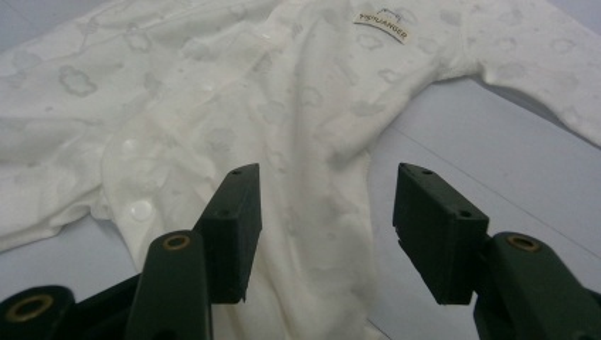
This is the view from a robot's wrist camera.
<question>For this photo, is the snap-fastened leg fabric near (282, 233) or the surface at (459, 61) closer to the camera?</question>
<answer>the snap-fastened leg fabric near (282, 233)</answer>
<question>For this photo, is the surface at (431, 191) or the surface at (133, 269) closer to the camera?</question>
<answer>the surface at (431, 191)</answer>
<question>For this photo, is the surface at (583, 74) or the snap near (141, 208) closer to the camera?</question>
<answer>the snap near (141, 208)</answer>
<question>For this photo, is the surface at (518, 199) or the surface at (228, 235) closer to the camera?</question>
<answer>the surface at (228, 235)</answer>
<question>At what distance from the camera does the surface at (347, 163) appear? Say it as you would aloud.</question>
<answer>one hundred sixty-four millimetres</answer>
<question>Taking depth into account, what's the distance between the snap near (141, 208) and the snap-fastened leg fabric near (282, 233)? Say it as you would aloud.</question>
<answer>sixty-six millimetres</answer>
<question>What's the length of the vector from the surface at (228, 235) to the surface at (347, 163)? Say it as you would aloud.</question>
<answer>one hundred four millimetres</answer>
